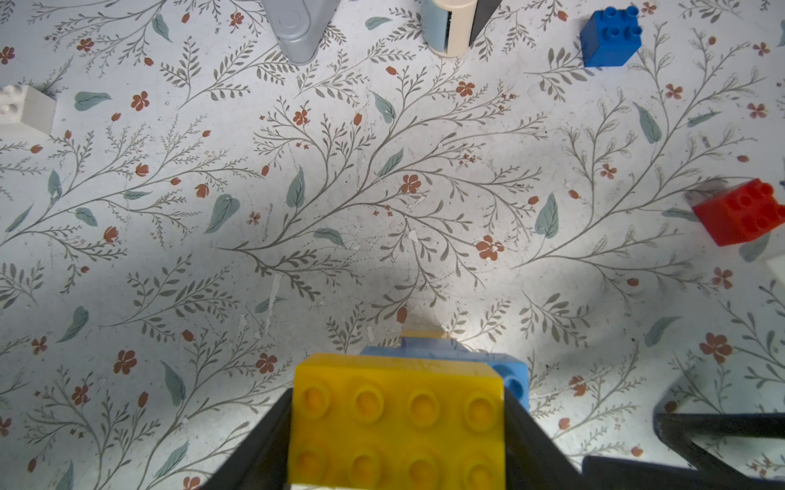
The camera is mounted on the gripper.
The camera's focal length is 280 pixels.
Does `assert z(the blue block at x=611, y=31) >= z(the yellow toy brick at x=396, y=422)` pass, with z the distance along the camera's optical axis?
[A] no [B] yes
[B]

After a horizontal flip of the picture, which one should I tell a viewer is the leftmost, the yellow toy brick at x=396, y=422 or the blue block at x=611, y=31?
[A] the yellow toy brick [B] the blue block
[B]

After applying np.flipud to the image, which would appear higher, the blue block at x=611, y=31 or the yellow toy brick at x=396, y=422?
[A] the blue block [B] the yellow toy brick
[B]

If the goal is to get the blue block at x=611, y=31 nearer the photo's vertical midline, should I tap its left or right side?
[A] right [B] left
[A]

